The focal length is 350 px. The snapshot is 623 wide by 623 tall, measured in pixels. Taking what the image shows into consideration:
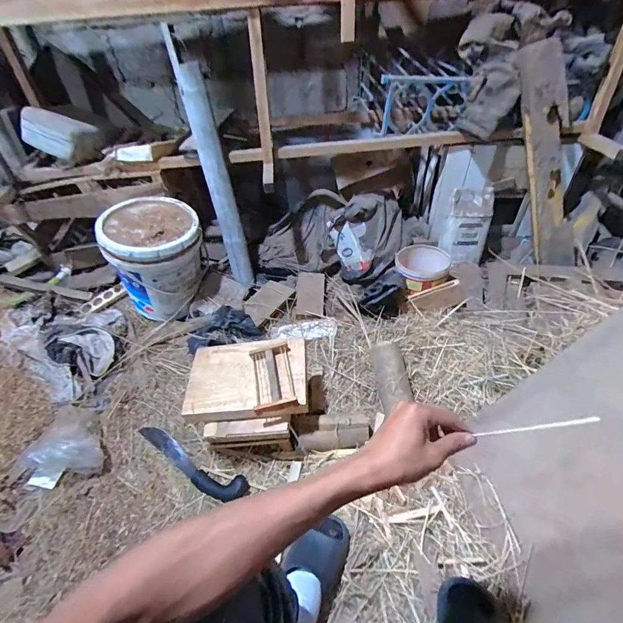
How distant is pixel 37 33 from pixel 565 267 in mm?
2083

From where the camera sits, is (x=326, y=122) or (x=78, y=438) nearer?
(x=78, y=438)

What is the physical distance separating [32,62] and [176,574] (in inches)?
70.82

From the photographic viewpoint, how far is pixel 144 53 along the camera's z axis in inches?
53.56

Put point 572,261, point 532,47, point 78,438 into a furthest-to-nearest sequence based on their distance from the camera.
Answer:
1. point 572,261
2. point 532,47
3. point 78,438

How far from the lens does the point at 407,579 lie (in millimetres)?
702

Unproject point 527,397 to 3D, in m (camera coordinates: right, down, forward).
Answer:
(0.431, 0.171, 0.707)

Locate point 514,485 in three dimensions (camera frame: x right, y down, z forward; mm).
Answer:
(395, 338, 690)

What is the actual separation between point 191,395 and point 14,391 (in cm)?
60.7

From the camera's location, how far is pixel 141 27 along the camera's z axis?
1265 millimetres

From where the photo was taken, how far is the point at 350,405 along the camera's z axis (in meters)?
0.972

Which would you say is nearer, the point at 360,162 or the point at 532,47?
the point at 532,47

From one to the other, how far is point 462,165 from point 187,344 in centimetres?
111.2

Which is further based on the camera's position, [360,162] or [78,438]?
[360,162]

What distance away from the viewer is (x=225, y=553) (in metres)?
0.295

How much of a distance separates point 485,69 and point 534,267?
2.091 ft

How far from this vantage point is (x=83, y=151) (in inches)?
44.88

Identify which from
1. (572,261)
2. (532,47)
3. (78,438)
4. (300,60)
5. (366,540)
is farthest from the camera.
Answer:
(300,60)

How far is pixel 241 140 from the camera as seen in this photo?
1.335 metres

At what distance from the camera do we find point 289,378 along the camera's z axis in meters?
0.825

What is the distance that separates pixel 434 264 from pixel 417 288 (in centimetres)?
9.7

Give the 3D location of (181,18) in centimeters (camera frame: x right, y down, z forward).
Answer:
(-47.0, -105.5, 127.7)

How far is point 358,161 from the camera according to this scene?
1484 millimetres
